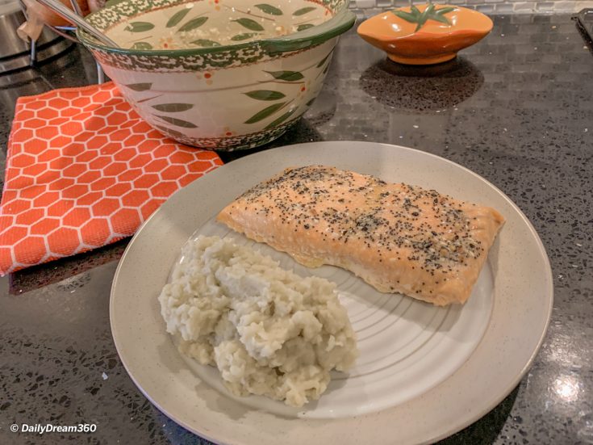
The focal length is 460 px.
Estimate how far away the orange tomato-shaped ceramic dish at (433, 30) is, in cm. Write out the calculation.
Edges: (357, 32), (490, 32)
True span: about 15.8 cm
Span in pixels = 490 - 357 = 133 px
Depth = focal length * true span / span in pixels = 460 * 15.8 / 133 = 54.6 cm
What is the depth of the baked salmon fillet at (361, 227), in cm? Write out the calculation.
Edges: (227, 205), (476, 281)
True span: about 17.7 cm
Span in pixels = sqrt((476 - 227)^2 + (281 - 205)^2) = 260 px
Depth = focal length * true span / span in pixels = 460 * 17.7 / 260 = 31.3 cm
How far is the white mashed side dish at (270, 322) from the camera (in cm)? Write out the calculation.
Edges: (162, 288), (349, 369)
True span: about 10.5 cm
Span in pixels = sqrt((349 - 162)^2 + (369 - 288)^2) = 204 px
Depth = focal length * true span / span in pixels = 460 * 10.5 / 204 = 23.7 cm
